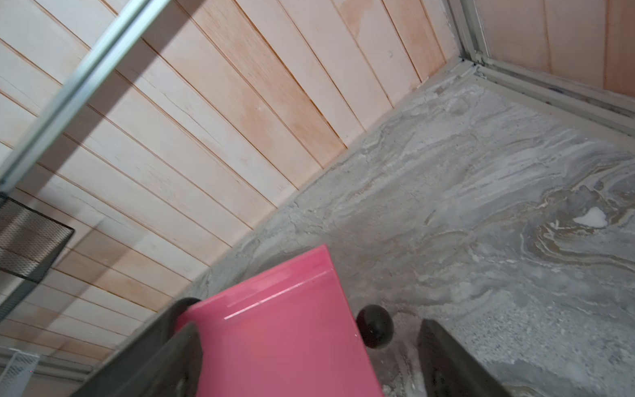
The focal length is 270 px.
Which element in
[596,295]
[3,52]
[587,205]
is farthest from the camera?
[3,52]

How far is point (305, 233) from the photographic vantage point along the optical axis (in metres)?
0.500

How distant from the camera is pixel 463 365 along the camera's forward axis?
0.070m

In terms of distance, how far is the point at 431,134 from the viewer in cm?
43.5

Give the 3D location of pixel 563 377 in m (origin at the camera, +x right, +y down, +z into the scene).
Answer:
(0.192, 0.130, 0.223)

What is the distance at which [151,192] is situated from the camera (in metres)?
0.546

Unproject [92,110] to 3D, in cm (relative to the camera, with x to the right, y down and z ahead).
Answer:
(-38.0, -13.9, 44.2)

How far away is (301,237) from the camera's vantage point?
1.643 ft

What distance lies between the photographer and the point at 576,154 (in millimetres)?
294

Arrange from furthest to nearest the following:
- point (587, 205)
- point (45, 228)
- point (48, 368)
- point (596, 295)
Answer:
point (48, 368), point (45, 228), point (587, 205), point (596, 295)

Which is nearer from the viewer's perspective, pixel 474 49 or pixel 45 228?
pixel 474 49

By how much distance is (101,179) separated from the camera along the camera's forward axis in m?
0.508

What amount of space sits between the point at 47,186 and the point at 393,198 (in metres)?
0.622

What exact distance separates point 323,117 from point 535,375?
44.1 cm

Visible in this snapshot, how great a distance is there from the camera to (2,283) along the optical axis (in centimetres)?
56.3

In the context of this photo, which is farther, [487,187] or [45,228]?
[45,228]

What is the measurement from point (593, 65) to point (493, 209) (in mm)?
224

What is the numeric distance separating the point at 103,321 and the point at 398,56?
913 mm

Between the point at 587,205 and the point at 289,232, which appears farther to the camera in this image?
the point at 289,232

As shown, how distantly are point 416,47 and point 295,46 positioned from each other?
221 mm

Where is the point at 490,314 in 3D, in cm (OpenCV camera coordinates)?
(16.7, 10.4, 27.2)

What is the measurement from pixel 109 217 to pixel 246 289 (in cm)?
44.8

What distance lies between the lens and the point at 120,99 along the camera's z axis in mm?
442
